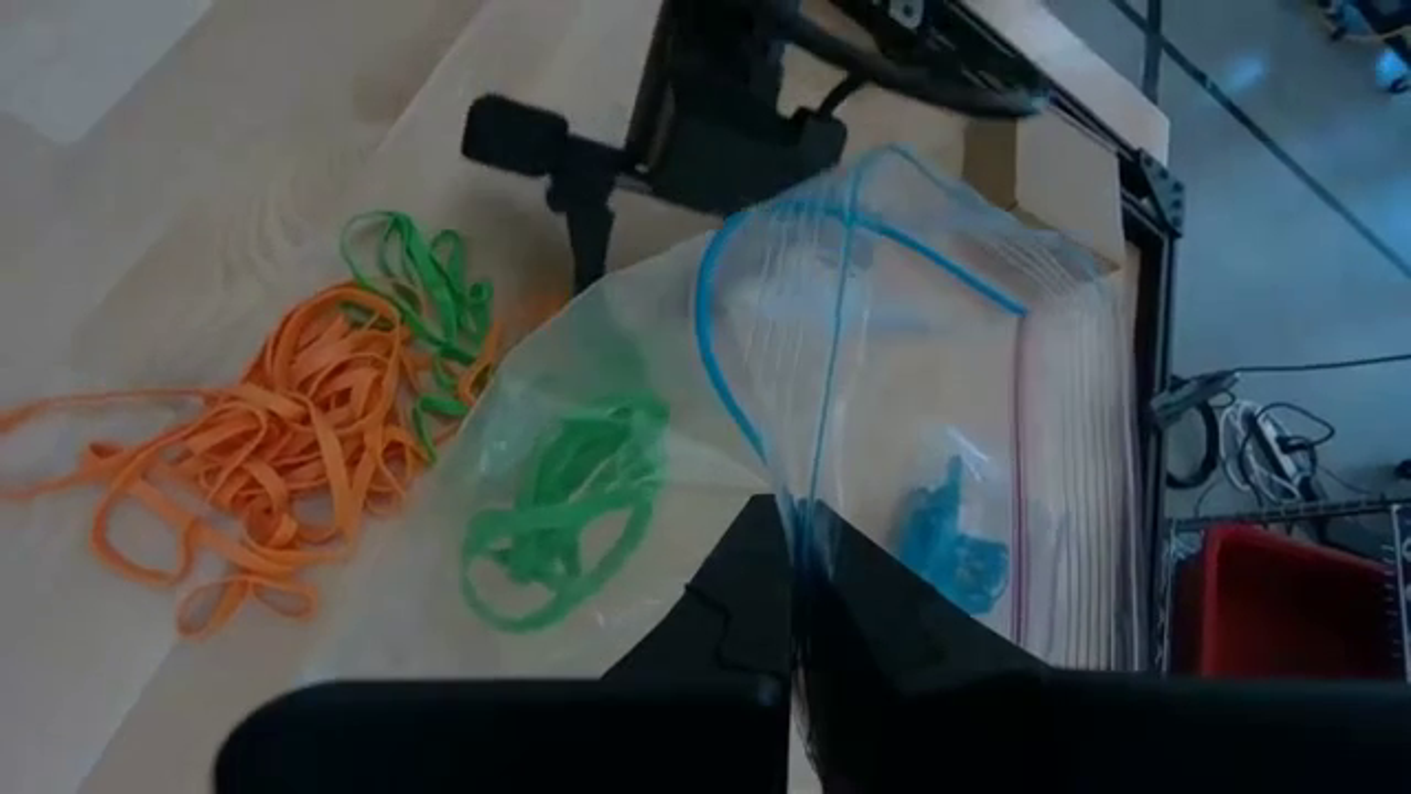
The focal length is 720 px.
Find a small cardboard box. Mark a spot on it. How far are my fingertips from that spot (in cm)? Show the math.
Where the fingertips would meet: at (783, 519), depth: about 10.9 cm
Small cardboard box: at (1041, 166), depth: about 49.1 cm
Ahead = object depth - fingertip depth = 49.1 - 10.9 = 38.2 cm
Right of the fingertips: about 21.5 cm
Down from the fingertips: about -17.9 cm
Distance = sqrt(ahead^2 + right^2 + down^2) = sqrt(38.2^2 + 21.5^2 + (-17.9)^2) = 47.3 cm
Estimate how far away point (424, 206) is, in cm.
33.5
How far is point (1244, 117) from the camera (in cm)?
275.4
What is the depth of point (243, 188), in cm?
30.0
